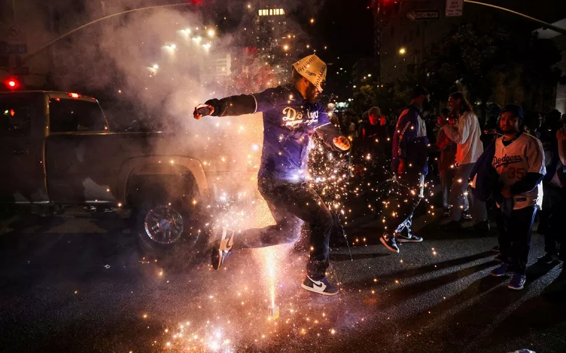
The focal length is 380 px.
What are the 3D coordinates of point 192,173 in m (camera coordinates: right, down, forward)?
(-1.19, -0.04, 4.93)

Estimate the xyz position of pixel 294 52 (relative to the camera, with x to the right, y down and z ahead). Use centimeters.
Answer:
(23, -259, 786)

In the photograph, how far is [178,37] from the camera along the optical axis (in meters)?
7.17

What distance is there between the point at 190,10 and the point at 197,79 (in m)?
3.55

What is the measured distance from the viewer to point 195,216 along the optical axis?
5109mm

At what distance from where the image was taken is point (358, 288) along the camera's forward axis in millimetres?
4105

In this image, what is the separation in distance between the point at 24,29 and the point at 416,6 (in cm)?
2690

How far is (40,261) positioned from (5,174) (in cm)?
153

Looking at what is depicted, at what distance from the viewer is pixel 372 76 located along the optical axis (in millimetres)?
65312

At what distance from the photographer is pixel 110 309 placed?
3732 millimetres

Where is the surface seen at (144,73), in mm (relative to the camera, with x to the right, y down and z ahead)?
(-2368, -1767, 6445)

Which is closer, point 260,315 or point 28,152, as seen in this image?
point 260,315

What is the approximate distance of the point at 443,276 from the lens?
4426 millimetres

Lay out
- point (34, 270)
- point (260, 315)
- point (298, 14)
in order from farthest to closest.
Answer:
point (298, 14) → point (34, 270) → point (260, 315)

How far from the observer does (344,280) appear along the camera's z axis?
170 inches

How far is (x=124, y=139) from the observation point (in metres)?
5.06

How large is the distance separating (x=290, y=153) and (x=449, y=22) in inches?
1294

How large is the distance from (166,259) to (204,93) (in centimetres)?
252

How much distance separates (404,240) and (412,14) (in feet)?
32.1

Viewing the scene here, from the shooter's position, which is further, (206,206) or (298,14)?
(298,14)

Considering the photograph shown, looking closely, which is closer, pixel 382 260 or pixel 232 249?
pixel 232 249

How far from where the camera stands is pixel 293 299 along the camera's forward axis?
3859mm

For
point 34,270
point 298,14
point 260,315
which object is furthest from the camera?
point 298,14
